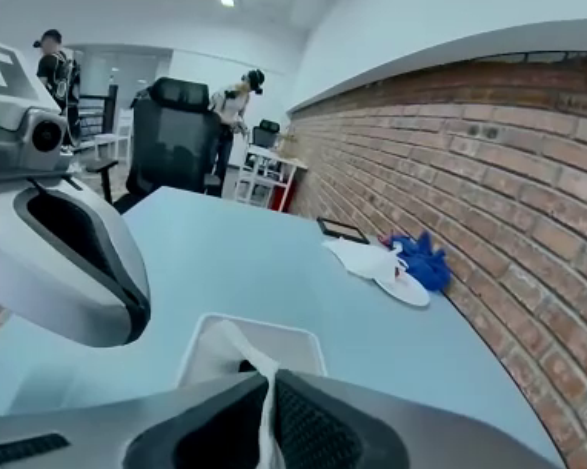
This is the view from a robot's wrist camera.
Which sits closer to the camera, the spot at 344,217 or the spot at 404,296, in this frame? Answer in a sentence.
Between the spot at 344,217 and the spot at 404,296, the one more in the foreground is the spot at 404,296.
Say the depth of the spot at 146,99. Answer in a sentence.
The spot at 146,99 has a depth from the camera of 1.100 metres.
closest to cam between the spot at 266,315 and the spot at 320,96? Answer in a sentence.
In this photo, of the spot at 266,315 and the spot at 320,96, the one closer to the camera is the spot at 266,315.
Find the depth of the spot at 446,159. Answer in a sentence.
The distance between the lens and the spot at 446,159 is 0.664 metres.
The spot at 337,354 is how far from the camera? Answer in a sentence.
Relative to the camera, the spot at 337,354 sits at a depth of 0.269 metres.
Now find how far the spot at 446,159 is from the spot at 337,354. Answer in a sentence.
A straight line from the spot at 337,354 to the spot at 446,159 would be 0.703 metres long.
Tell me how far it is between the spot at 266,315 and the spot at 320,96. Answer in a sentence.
Going straight from the spot at 266,315 to the spot at 320,96 covers 2.230 metres.
